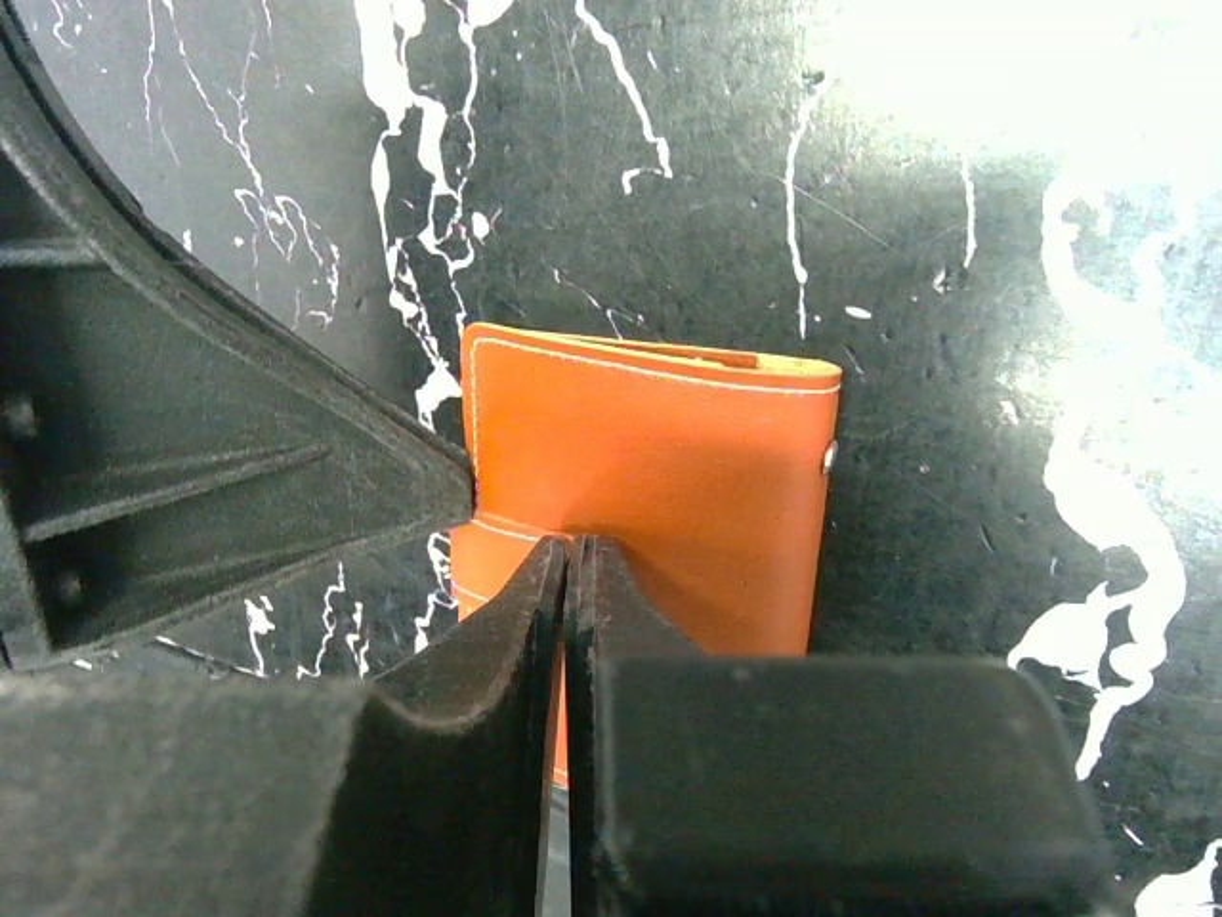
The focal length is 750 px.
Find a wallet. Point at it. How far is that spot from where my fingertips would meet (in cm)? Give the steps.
Where the fingertips would meet: pixel (571, 550), depth ≈ 14.9 cm
Wallet: pixel (690, 453), depth ≈ 13.7 cm
Ahead = object depth − fingertip depth = 13.7 − 14.9 = -1.2 cm
Right of the fingertips ≈ 2.2 cm
Down from the fingertips ≈ -1.9 cm
Total distance = √(ahead² + right² + down²) = √((-1.2)² + 2.2² + (-1.9)²) = 3.1 cm
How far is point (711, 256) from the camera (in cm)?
14.1
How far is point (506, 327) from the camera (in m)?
0.164
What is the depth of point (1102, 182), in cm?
11.4
